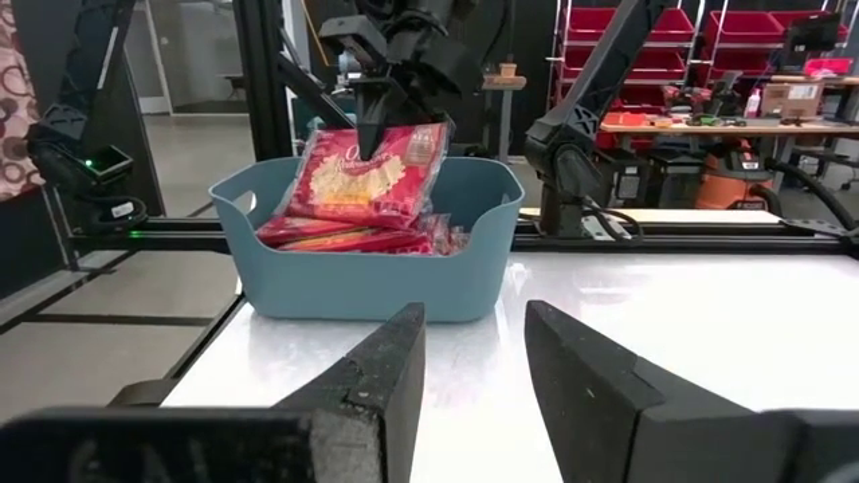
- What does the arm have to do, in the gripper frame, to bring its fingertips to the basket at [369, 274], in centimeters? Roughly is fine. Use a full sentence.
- Measured from the fingertips in the gripper frame, the basket at [369, 274] lies 6 cm to the left, 9 cm down and 23 cm forward.
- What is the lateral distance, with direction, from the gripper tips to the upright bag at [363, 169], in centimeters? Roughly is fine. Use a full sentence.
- The lateral shift required before the jaws line up with the upright bag at [363, 169] is 8 cm to the left.
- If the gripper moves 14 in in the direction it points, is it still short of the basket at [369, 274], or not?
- No.
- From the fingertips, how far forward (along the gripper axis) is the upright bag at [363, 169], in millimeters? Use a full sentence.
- Measured along the approach axis, the fingertips are short of the upright bag at [363, 169] by 309 mm.
